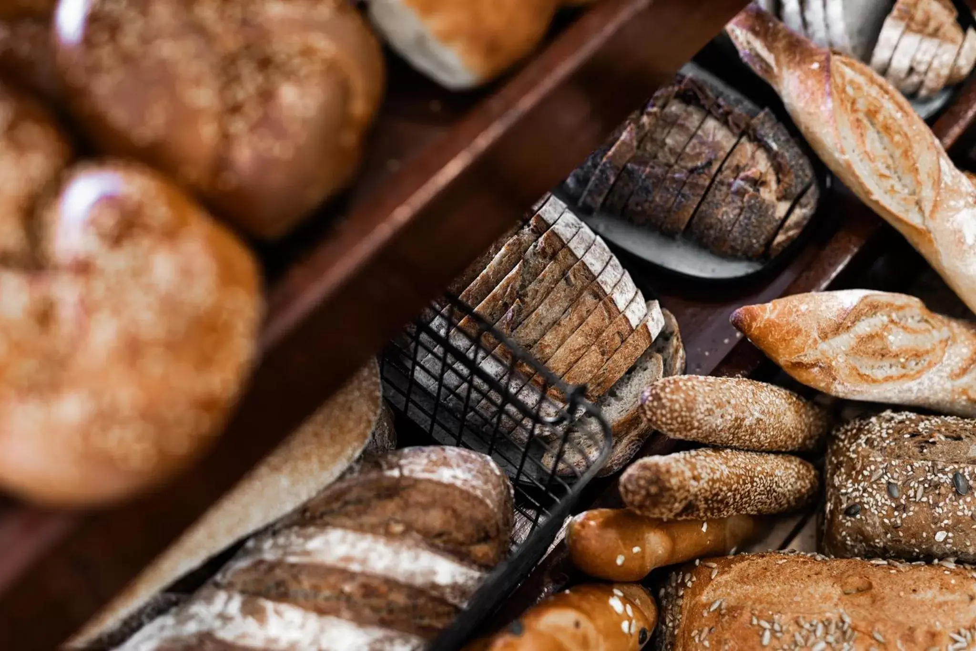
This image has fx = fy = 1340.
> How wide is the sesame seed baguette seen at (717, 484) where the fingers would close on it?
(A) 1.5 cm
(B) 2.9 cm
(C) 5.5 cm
C
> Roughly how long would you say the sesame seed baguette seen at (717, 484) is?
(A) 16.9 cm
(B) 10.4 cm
A
